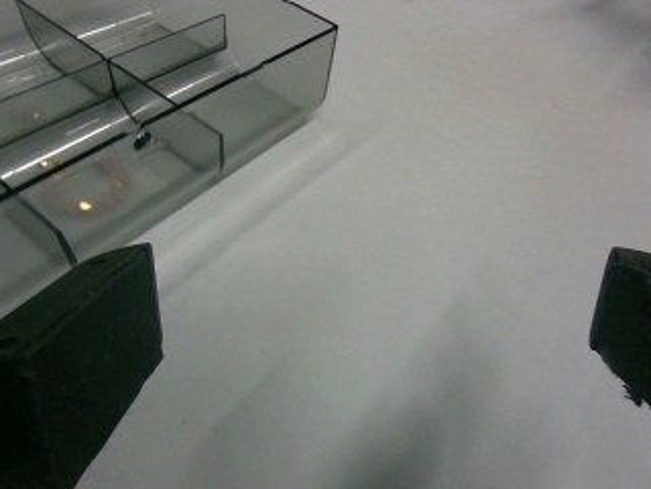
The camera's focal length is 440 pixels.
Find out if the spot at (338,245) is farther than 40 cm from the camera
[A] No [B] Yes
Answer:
[A] No
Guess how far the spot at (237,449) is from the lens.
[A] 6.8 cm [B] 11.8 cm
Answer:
[B] 11.8 cm
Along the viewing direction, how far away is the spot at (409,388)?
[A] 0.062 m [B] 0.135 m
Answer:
[B] 0.135 m
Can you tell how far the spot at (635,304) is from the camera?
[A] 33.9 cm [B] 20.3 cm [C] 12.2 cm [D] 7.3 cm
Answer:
[D] 7.3 cm
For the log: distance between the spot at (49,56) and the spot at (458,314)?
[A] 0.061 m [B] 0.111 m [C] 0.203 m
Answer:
[C] 0.203 m
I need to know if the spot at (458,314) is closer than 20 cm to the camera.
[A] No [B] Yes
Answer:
[B] Yes
